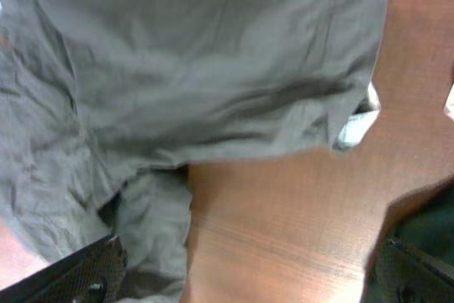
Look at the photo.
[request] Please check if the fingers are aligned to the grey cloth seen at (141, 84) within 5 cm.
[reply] nope
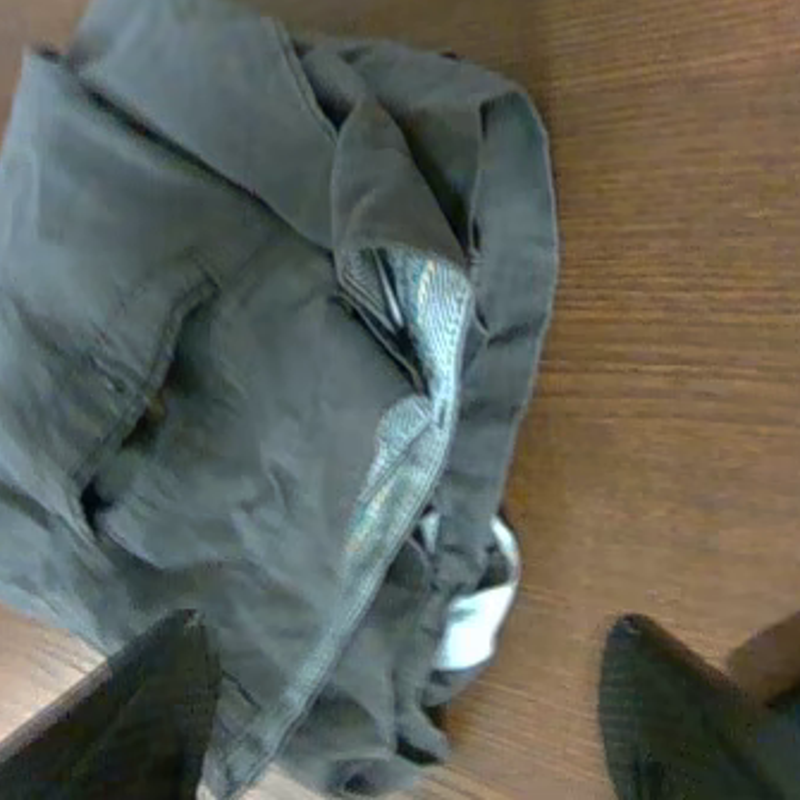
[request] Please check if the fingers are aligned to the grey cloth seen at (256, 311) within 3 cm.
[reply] nope
